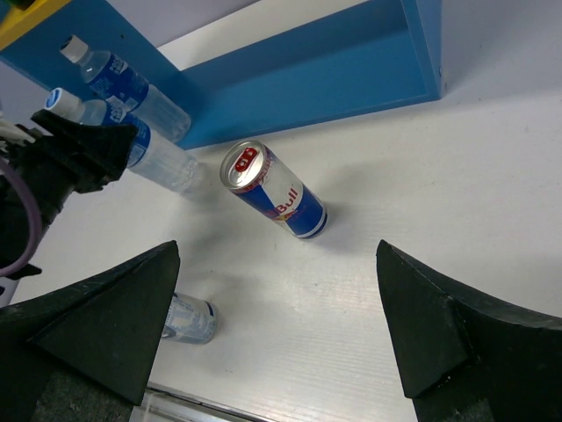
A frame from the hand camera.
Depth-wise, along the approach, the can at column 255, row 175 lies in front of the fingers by 133 millimeters.
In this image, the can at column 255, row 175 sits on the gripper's left.
